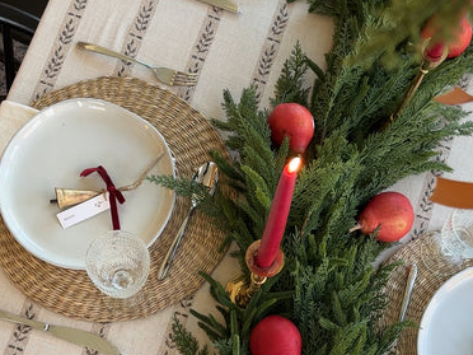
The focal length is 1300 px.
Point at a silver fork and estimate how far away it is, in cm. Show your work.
Pixel: (157, 69)
Endpoints: (76, 42), (196, 83)
Apparent size = sqrt((196 - 76)**2 + (83 - 42)**2) = 127 px
True size ~ 18.9 cm
Distance = focal length * true size / apparent size = 1300 * 18.9 / 127 = 193.5 cm
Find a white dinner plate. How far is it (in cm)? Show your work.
Pixel: (62, 168)
Endpoints: (0, 209), (165, 143)
Apparent size = sqrt((165 - 0)**2 + (209 - 143)**2) = 178 px
True size ~ 25.6 cm
Distance = focal length * true size / apparent size = 1300 * 25.6 / 178 = 187.0 cm
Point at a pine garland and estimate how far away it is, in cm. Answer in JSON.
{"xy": [312, 294], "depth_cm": 177.5}
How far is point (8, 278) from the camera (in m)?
1.842
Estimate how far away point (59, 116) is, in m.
1.882
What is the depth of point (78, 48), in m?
1.961
